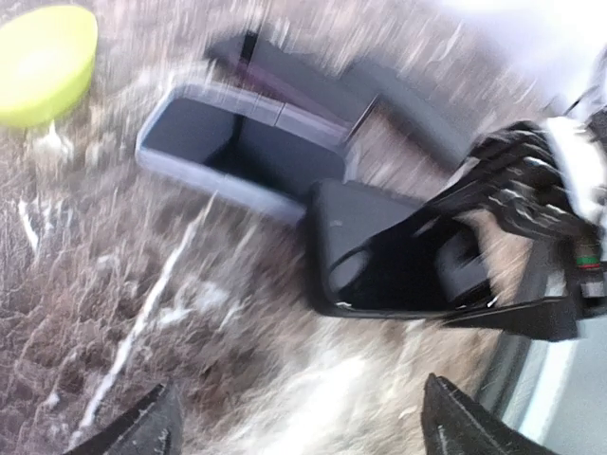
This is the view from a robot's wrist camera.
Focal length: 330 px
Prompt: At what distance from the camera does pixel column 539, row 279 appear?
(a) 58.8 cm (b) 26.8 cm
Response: (b) 26.8 cm

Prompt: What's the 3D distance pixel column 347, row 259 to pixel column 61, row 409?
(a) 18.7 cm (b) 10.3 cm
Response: (a) 18.7 cm

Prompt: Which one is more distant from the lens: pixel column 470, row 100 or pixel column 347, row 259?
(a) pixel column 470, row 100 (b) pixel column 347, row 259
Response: (a) pixel column 470, row 100

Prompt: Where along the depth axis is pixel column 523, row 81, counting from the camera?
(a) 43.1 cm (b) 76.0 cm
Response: (a) 43.1 cm

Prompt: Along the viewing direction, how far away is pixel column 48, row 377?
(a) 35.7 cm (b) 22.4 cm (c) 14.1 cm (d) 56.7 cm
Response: (c) 14.1 cm

